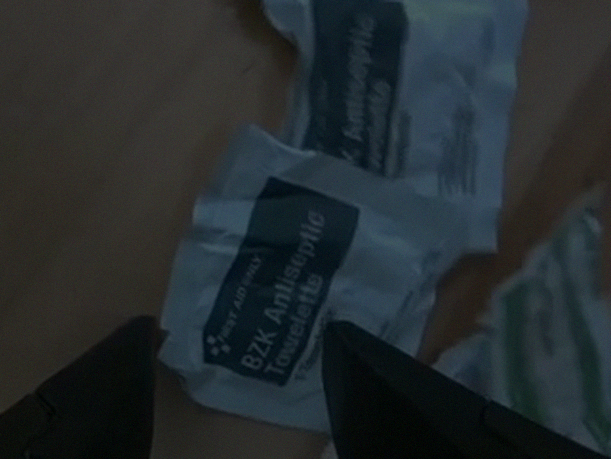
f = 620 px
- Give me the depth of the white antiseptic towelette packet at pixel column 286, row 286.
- 111 millimetres
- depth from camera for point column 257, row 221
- 108 millimetres
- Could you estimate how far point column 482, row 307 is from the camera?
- 140 millimetres
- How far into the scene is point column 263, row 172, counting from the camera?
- 108 millimetres
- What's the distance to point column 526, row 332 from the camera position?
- 143 millimetres
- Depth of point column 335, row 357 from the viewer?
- 101 millimetres
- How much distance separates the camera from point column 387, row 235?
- 117 millimetres
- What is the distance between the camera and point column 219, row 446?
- 115 millimetres
